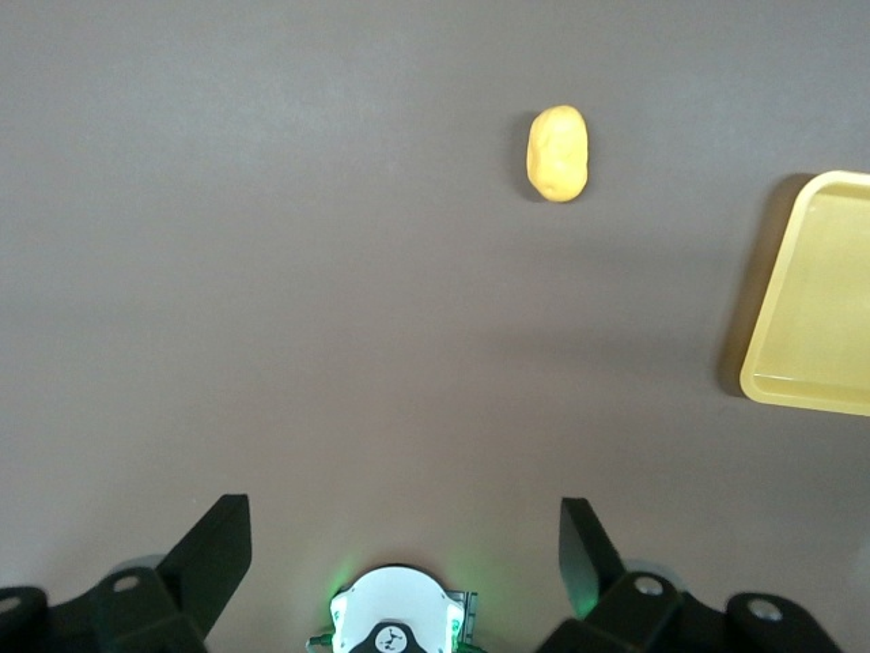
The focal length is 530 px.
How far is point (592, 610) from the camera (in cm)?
9.6
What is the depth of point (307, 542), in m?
0.72
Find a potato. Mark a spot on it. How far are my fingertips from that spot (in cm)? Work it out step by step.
Where the fingertips would meet: at (406, 531), depth ≈ 16.4 cm
Potato: at (559, 154), depth ≈ 51.5 cm
Forward = object depth − fingertip depth = 51.5 − 16.4 = 35.1 cm
Right of the fingertips ≈ 12.8 cm
Down from the fingertips ≈ -23.6 cm
Distance = √(forward² + right² + down²) = √(35.1² + 12.8² + (-23.6)²) = 44.2 cm
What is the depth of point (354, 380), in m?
0.65
